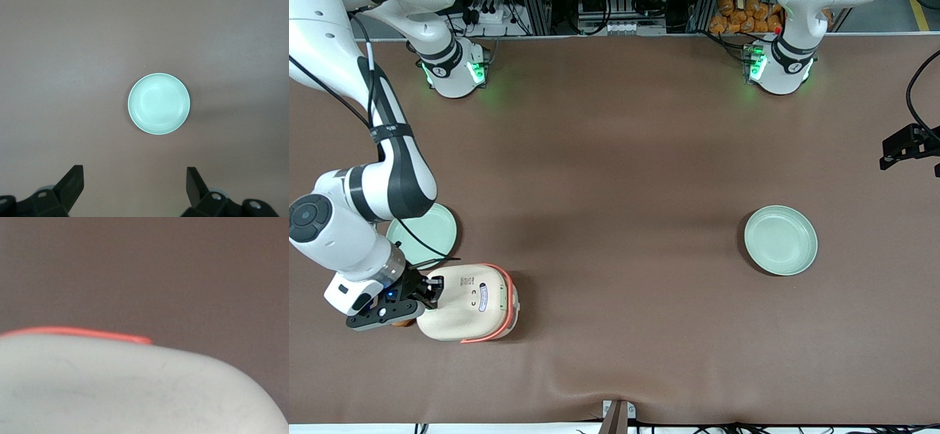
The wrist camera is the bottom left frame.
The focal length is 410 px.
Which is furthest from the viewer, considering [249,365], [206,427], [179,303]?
[179,303]

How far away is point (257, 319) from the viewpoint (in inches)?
14.25

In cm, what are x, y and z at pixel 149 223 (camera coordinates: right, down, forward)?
(0.6, -9.4, 39.9)

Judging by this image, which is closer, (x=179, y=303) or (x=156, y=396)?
(x=156, y=396)

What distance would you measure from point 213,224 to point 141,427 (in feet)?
0.858

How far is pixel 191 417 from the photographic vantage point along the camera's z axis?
174mm

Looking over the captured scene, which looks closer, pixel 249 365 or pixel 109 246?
pixel 249 365

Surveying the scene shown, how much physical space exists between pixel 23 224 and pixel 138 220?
4.29 inches

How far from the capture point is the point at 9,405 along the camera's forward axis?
188 mm

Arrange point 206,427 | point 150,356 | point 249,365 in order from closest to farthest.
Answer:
1. point 206,427
2. point 150,356
3. point 249,365

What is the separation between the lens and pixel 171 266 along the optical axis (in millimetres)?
386

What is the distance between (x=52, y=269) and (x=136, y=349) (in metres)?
0.229

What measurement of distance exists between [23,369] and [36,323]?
0.686ft

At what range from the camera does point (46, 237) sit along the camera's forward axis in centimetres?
41.3

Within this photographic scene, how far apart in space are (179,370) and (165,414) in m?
0.023

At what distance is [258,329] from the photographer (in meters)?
0.360

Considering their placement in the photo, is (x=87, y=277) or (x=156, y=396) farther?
(x=87, y=277)

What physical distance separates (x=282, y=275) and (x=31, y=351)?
252 millimetres

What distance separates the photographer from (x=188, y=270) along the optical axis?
1.255ft

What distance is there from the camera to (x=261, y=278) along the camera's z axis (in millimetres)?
369

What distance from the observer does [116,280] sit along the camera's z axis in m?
0.393

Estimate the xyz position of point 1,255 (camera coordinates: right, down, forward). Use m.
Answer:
(-0.131, -0.064, 0.417)

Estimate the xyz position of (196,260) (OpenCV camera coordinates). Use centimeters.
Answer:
(4.9, -6.0, 38.3)
